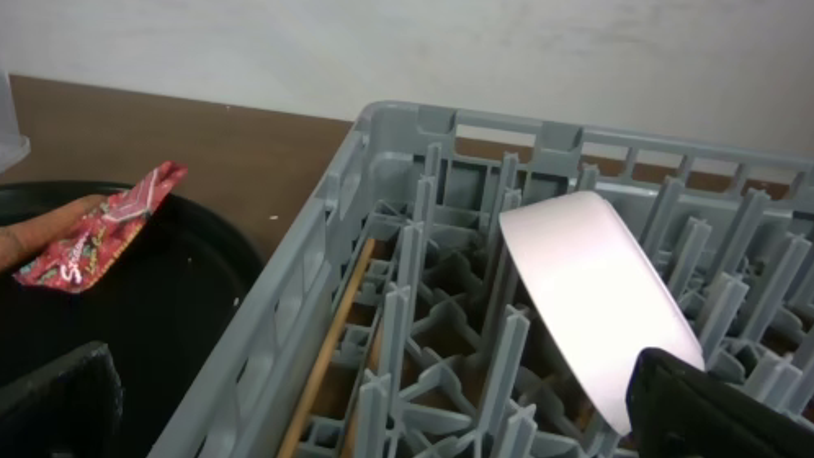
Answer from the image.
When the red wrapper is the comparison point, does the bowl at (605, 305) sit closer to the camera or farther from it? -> closer
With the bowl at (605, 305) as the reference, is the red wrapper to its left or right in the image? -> left
